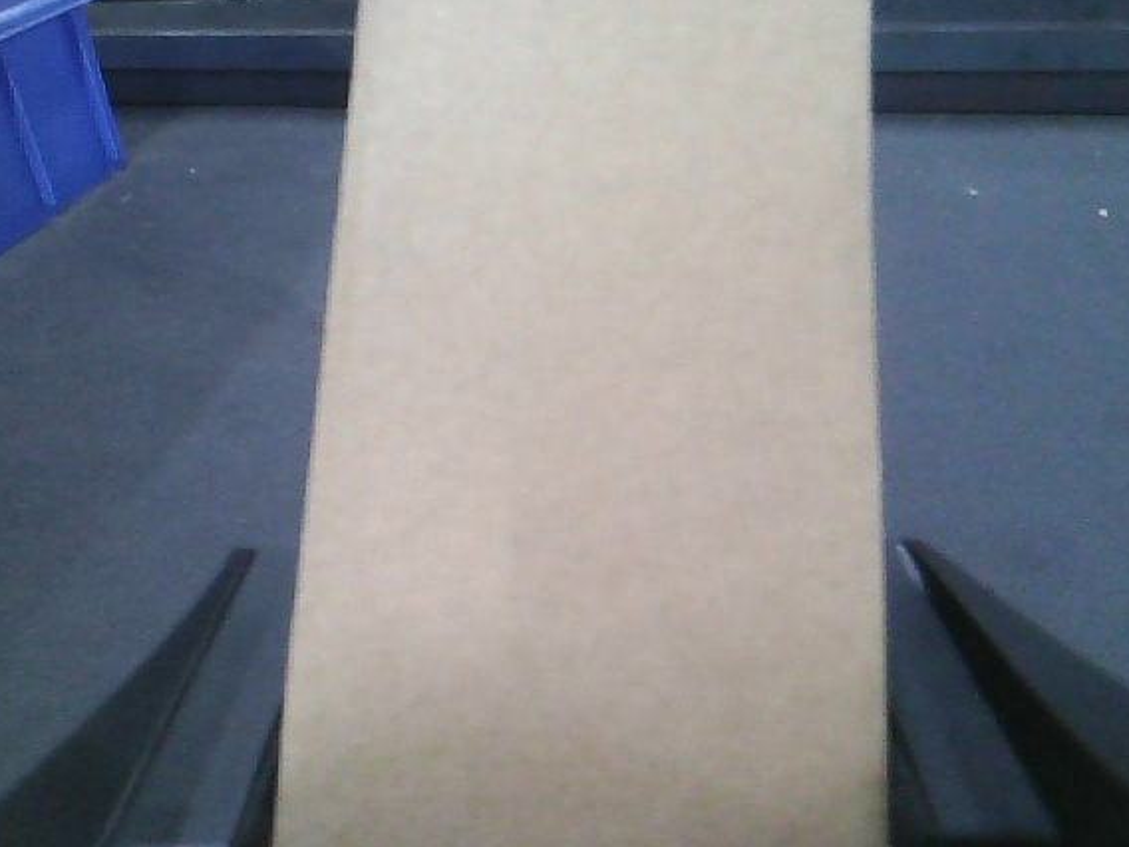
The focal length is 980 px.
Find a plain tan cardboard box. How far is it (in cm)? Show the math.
Location: (589, 623)
Edges: (322, 373), (873, 373)
Size in the image = 873 - 322 = 551 px
True size ~ 4.8 cm
Distance = focal length * true size / size in the image = 980 * 4.8 / 551 = 8.5 cm
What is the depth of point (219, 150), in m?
0.987
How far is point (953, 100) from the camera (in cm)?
94.7
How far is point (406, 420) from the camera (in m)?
0.085
